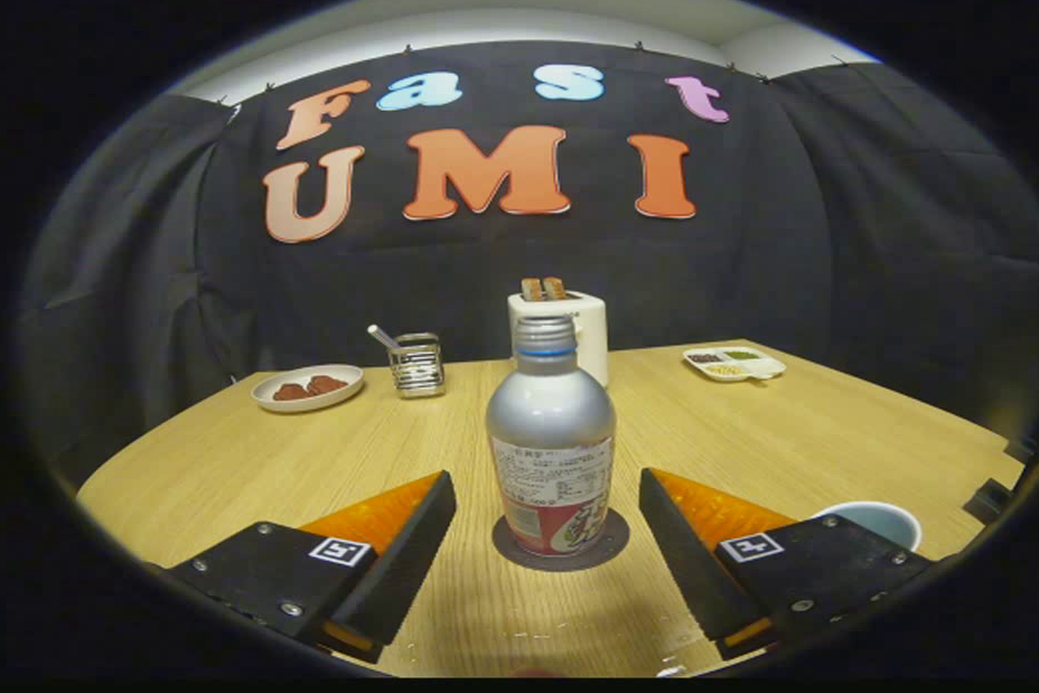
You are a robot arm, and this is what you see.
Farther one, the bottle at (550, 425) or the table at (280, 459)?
The table is the more distant one.
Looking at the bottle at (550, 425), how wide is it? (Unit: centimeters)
Best guess: 6.2 cm.
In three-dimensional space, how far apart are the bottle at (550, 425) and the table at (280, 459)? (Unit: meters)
About 0.340 m.
